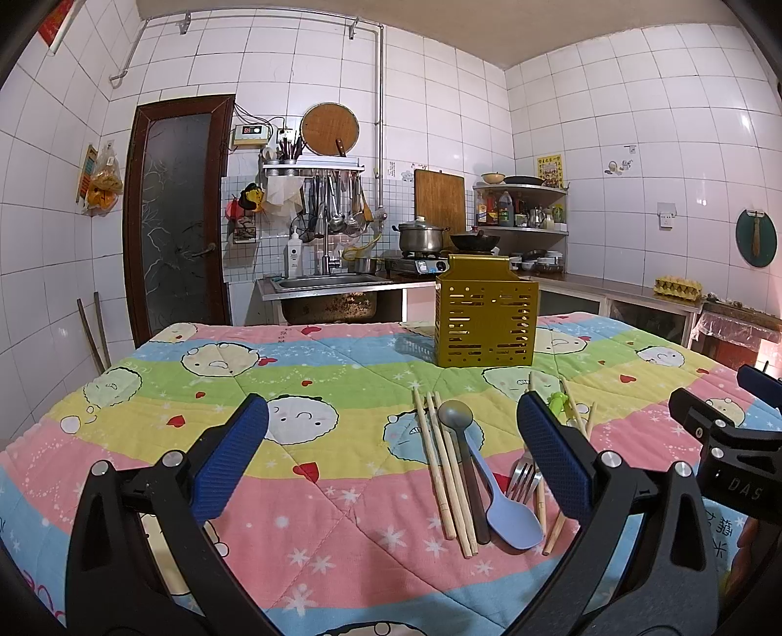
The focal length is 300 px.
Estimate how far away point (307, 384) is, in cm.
37.6
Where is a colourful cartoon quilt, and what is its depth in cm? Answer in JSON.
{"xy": [293, 372], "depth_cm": 40.5}
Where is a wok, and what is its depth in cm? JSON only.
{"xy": [474, 240], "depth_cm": 172.1}
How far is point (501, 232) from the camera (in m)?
2.245
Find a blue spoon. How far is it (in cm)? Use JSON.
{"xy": [509, 514], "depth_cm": 16.6}
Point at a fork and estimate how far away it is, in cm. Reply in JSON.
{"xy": [522, 482], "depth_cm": 19.3}
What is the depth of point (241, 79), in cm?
124.9
